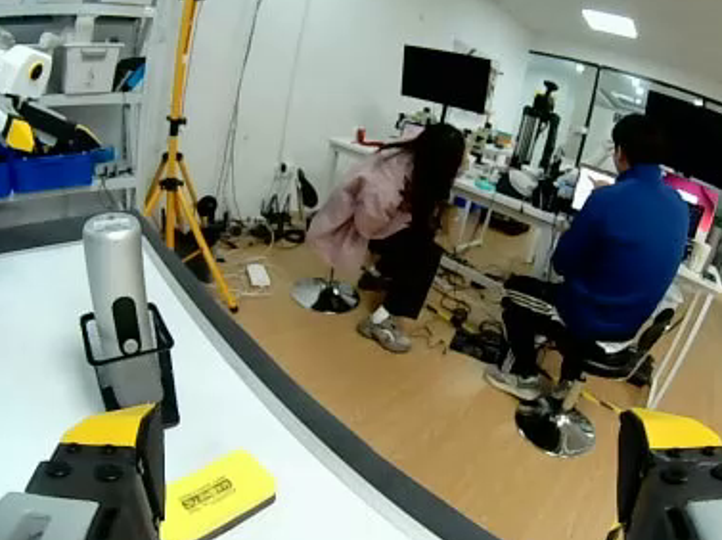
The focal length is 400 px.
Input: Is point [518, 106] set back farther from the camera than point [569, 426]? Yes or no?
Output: yes
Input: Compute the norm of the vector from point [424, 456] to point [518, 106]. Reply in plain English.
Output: Around 5.40 m, point to point.
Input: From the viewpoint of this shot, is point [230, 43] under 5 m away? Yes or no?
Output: yes
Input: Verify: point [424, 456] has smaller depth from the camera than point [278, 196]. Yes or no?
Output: yes
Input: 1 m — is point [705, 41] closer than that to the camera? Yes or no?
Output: no
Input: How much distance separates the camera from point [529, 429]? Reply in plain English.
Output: Depth: 1.43 m.
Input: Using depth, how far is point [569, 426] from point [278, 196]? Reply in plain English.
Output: ~2.55 m
